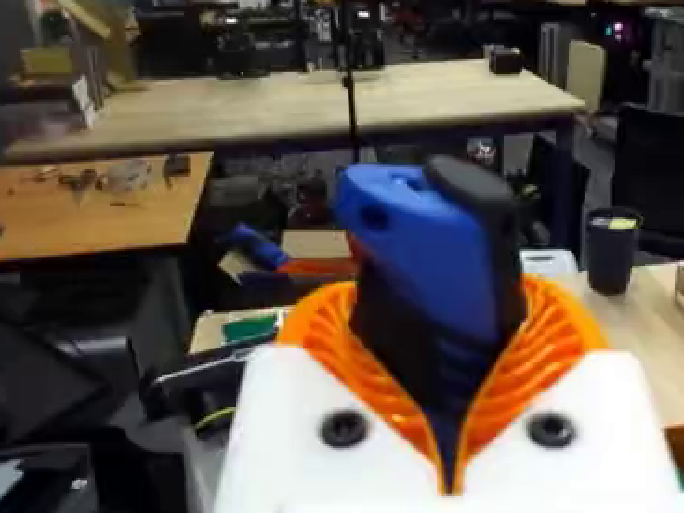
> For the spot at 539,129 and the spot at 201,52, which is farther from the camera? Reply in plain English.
Of the spot at 539,129 and the spot at 201,52, the one with the larger depth is the spot at 201,52.
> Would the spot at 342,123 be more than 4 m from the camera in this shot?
no
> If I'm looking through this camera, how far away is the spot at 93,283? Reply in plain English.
The depth of the spot at 93,283 is 1.69 m.
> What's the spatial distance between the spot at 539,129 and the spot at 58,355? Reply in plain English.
A straight line from the spot at 539,129 to the spot at 58,355 would be 1.79 m long.
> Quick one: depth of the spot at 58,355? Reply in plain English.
From the lens, the spot at 58,355 is about 0.87 m away.
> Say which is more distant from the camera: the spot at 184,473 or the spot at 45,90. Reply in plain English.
Between the spot at 184,473 and the spot at 45,90, the greater distance from the camera belongs to the spot at 45,90.
